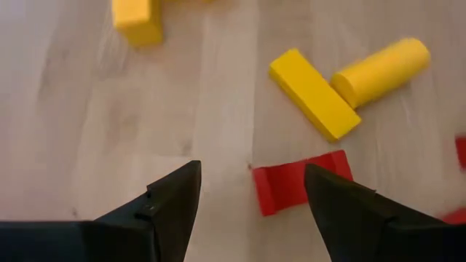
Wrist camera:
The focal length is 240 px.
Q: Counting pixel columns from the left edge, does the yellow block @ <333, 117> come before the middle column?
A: no
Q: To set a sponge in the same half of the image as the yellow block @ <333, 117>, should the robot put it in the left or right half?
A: right
